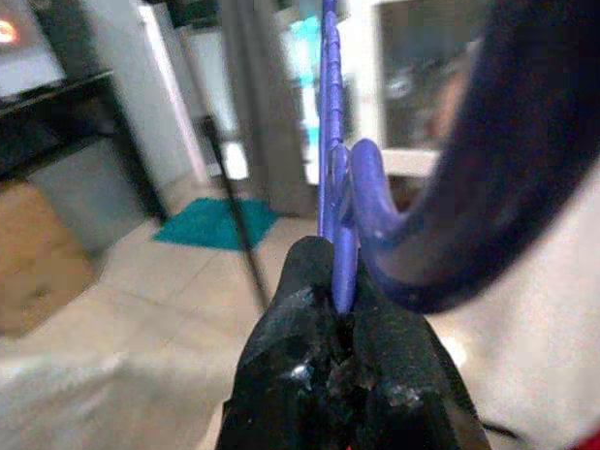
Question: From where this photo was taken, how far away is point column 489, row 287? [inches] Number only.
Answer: 2.6

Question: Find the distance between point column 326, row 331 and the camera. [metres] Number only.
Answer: 0.065

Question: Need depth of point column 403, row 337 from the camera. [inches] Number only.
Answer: 2.6

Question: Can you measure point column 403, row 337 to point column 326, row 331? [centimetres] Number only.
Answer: 1.3

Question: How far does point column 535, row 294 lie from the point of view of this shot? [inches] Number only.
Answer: 17.9

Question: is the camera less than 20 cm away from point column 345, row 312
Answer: yes

